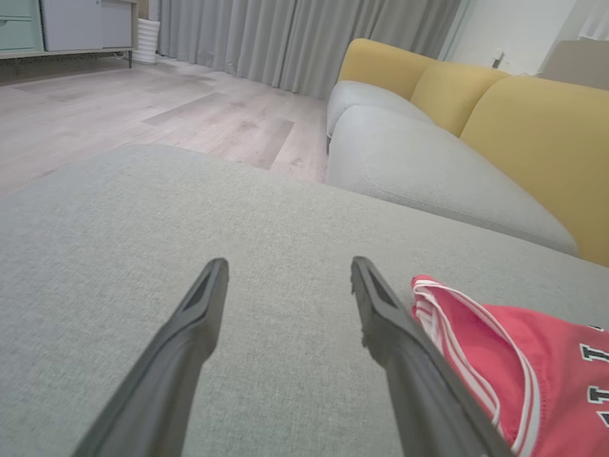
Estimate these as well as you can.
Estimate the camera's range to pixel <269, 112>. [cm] 247.3 cm from the camera.
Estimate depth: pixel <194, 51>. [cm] About 349.6 cm.
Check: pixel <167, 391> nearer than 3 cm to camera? No.
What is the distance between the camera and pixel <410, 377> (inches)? Maybe 2.6 in.
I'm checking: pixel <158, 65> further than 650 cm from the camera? No.
